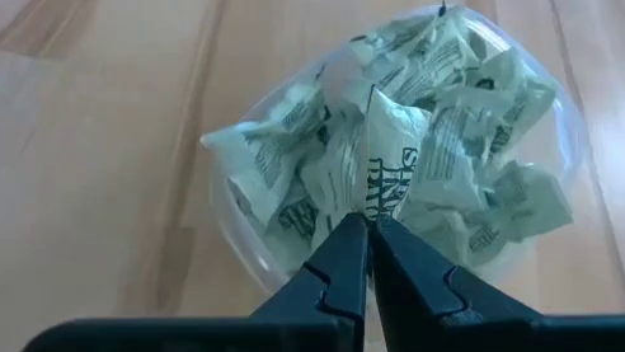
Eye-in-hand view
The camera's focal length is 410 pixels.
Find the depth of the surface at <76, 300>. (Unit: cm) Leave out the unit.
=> 14.6
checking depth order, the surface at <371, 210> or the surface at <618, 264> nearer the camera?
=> surface at <371, 210>
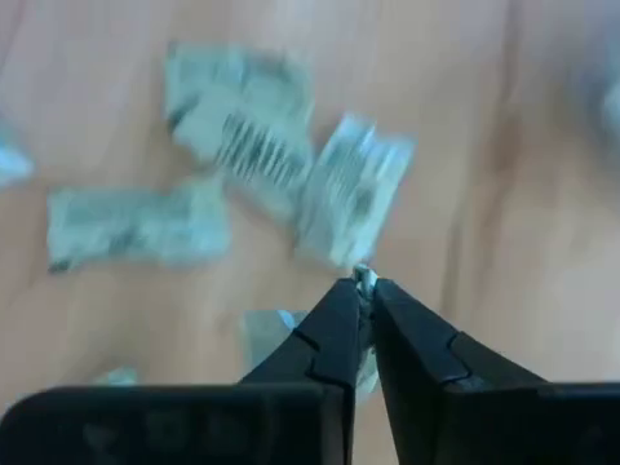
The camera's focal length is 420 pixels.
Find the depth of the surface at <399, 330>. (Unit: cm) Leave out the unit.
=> 7.9
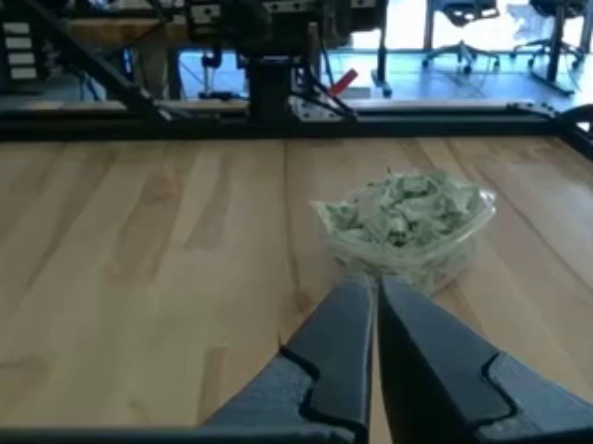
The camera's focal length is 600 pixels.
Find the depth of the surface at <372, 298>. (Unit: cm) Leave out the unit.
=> 9.7
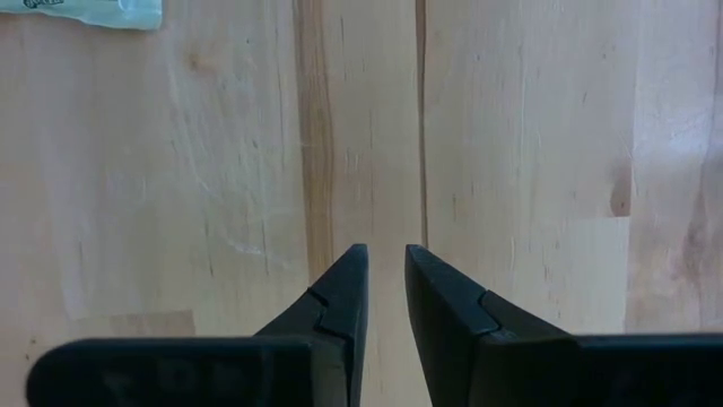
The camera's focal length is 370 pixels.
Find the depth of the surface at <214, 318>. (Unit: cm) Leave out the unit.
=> 13.4
